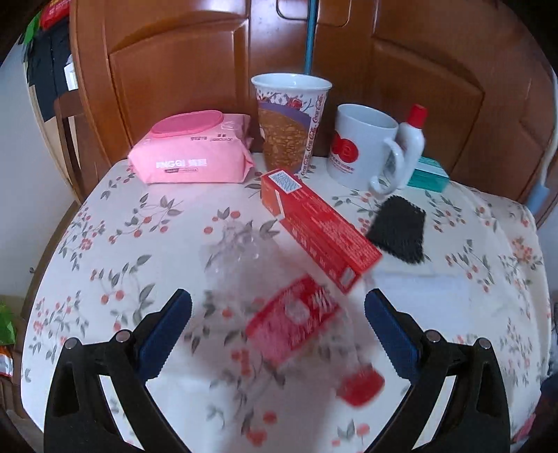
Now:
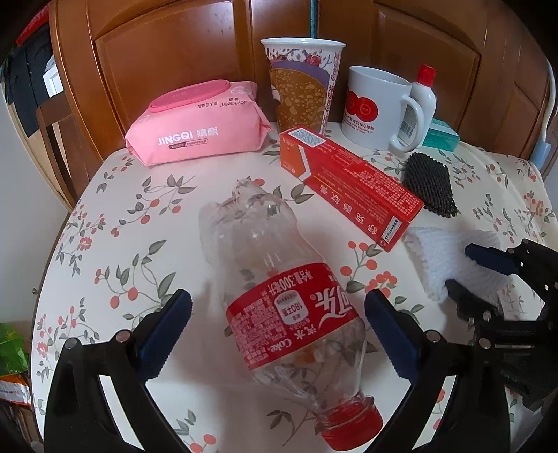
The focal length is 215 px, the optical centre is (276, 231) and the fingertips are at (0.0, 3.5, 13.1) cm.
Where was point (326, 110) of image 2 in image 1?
[308, 150]
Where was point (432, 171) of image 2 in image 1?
[405, 217]
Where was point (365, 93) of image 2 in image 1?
[348, 135]
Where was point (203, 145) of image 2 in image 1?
[194, 173]
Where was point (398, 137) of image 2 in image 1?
[379, 178]
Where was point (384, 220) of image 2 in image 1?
[341, 268]
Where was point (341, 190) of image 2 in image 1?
[307, 236]
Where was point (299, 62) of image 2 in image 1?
[280, 106]
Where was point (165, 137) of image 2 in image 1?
[162, 162]
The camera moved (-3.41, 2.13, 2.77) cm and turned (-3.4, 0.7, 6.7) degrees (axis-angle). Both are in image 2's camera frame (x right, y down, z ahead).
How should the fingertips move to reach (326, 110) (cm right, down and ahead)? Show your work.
Match in image 1: (308, 150)
Lens distortion: too large to triangulate
Depth ~ 21.2 cm
Right of the camera ~ 5.7 cm
Down from the camera ~ -13.8 cm
From the fingertips = (right, down, depth) - fingertips = (5.7, -13.8, 21.2) - (0.0, 3.5, 13.1) = (5.7, -17.3, 8.1) cm
Between the fingers? no
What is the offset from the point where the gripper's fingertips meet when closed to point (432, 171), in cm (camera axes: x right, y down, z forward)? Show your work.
Match in image 1: (405, 217)
Lens distortion: too large to triangulate
Depth ~ 19.5 cm
Right of the camera ~ 18.2 cm
Down from the camera ~ -7.0 cm
From the fingertips = (right, down, depth) - fingertips = (18.2, -7.0, 19.5) - (0.0, 3.5, 13.1) = (18.2, -10.5, 6.4) cm
Between the fingers? no
